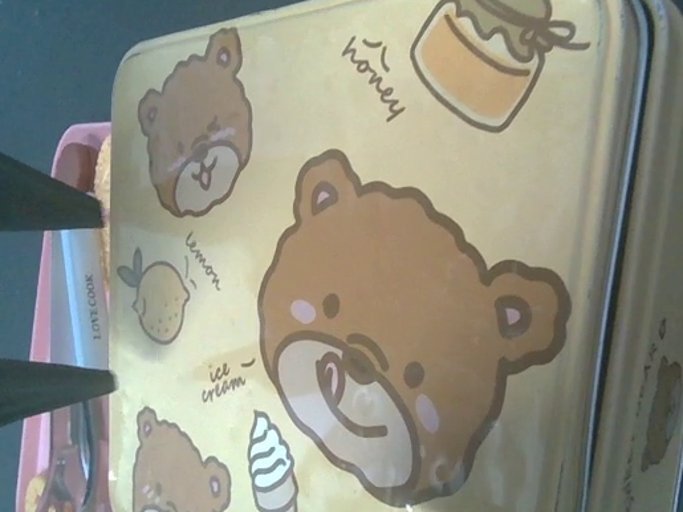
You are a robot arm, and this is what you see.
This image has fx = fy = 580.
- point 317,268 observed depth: 145 mm.
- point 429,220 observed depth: 120 mm.
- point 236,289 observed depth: 169 mm.
